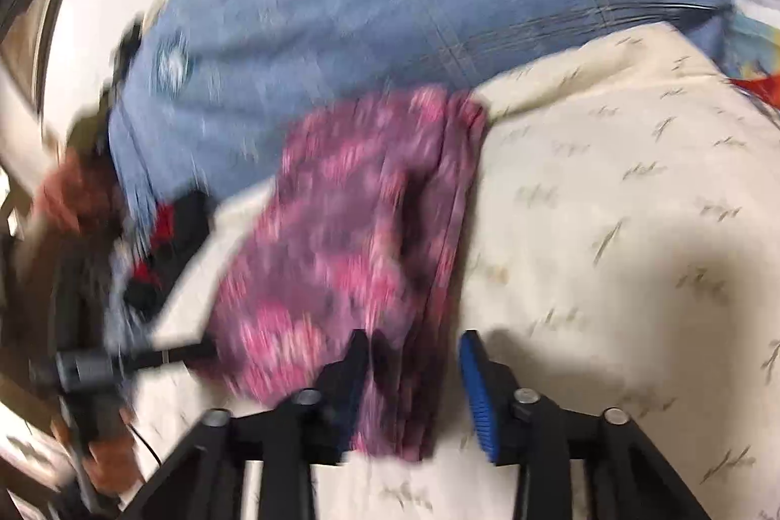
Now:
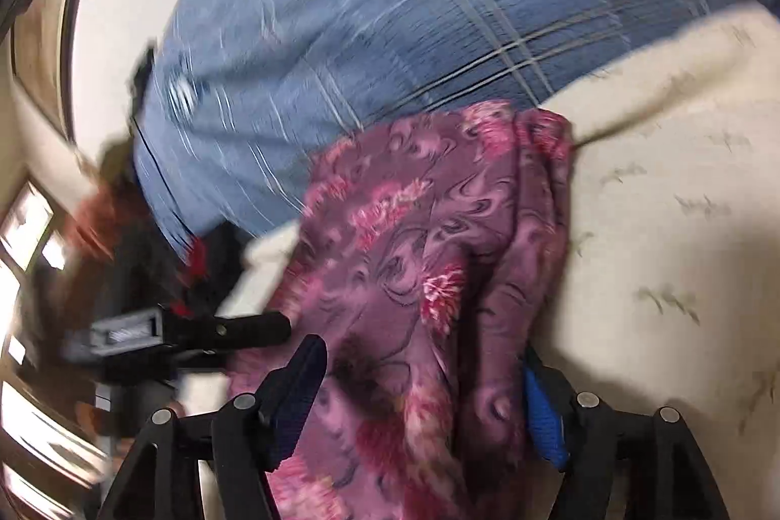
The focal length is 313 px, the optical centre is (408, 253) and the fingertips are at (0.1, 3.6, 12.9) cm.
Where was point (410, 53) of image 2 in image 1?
[378, 48]
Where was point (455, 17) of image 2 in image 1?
[415, 24]
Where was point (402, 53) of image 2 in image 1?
[373, 47]
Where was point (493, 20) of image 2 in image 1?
[442, 28]
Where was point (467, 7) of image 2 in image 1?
[425, 18]
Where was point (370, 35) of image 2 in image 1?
[349, 32]
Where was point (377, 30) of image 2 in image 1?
[356, 29]
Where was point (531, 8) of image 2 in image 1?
[472, 22]
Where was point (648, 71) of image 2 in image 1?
[553, 70]
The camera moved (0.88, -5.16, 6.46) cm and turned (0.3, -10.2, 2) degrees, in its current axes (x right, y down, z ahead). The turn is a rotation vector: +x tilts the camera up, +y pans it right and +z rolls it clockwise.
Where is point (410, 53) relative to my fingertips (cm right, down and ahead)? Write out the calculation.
In image 1: (378, 48)
Lens distortion: too large to triangulate
Depth by eye ≈ 19.9 cm
Right of the camera ≈ 0.2 cm
Down from the camera ≈ -14.9 cm
Offset = (right, down, depth) - fingertips = (0.2, -14.9, 19.9) - (0.1, 3.6, 12.9) = (0.1, -18.5, 7.0) cm
Would the fingertips close on that exact spot? no
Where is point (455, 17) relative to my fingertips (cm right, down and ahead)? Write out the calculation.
In image 1: (415, 24)
Lens distortion: too large to triangulate
Depth by eye ≈ 16.8 cm
Right of the camera ≈ 3.2 cm
Down from the camera ≈ -16.2 cm
Offset = (right, down, depth) - fingertips = (3.2, -16.2, 16.8) - (0.1, 3.6, 12.9) = (3.1, -19.8, 3.9) cm
Would the fingertips close on that exact spot? no
